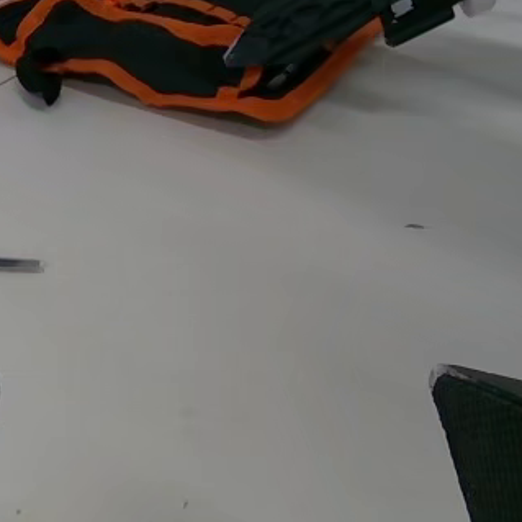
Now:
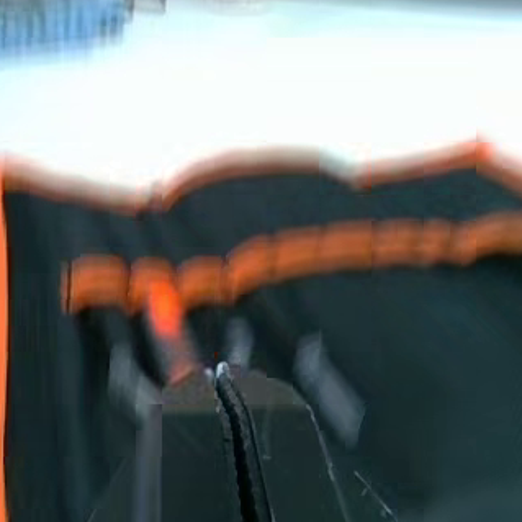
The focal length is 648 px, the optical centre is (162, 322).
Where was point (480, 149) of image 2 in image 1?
hidden
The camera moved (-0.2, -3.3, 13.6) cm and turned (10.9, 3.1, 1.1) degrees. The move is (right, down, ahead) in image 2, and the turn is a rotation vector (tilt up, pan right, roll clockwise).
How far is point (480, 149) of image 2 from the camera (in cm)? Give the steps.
In image 1: hidden, so can't triangulate
Estimated depth: about 27.4 cm
